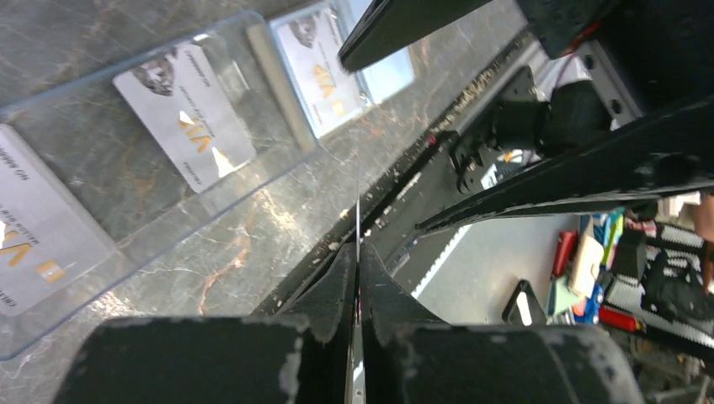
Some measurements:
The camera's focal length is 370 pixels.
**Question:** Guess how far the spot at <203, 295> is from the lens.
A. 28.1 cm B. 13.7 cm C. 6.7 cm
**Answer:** A

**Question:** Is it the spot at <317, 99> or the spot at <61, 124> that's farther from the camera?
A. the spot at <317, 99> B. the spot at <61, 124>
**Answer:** A

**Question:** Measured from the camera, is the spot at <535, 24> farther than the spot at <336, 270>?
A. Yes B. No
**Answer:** A

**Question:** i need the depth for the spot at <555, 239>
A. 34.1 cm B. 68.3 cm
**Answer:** B

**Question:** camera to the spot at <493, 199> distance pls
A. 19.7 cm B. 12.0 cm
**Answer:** B

